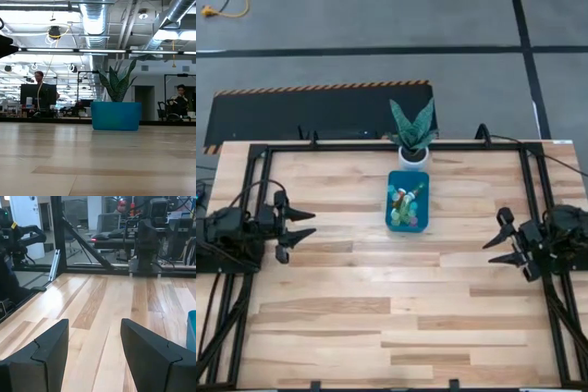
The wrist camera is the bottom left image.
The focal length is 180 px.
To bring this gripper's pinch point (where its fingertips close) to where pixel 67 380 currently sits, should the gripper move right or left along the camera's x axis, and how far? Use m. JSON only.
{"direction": "left", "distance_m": 0.048}

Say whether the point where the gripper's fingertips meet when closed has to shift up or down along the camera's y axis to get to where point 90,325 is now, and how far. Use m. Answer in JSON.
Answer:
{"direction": "down", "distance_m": 0.057}

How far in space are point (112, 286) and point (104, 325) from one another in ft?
0.813

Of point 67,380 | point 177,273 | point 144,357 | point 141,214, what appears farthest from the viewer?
point 177,273

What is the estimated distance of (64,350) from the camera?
0.088 m

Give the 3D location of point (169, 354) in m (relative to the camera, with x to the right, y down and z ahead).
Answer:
(0.025, 0.022, 0.066)

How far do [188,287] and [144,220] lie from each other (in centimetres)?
27.1

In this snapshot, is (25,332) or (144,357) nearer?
(144,357)

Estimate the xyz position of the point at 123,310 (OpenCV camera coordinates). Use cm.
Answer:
(6.8, 4.5, 49.2)

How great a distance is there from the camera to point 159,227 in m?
0.550

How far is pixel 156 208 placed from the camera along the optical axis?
54.0cm

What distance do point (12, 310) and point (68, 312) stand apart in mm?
167

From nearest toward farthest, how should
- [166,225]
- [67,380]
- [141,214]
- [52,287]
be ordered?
1. [67,380]
2. [166,225]
3. [141,214]
4. [52,287]

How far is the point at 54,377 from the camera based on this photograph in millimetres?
69

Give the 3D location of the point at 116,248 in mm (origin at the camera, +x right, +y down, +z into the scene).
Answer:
(120, -307, 1227)

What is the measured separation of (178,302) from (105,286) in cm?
24.0

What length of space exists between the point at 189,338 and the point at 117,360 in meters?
0.130

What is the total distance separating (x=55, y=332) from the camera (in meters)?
0.082

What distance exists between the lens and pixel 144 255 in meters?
0.714

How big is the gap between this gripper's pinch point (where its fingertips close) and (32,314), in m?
0.404

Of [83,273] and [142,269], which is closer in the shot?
[142,269]

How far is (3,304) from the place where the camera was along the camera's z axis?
44.1 cm

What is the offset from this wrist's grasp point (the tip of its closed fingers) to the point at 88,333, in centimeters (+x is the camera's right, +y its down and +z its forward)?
(-2.1, 6.9, 28.9)

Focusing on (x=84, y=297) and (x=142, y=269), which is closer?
(x=84, y=297)

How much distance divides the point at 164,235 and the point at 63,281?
0.383 m

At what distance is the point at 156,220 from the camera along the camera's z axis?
546 millimetres

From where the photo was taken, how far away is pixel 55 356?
6.9 centimetres
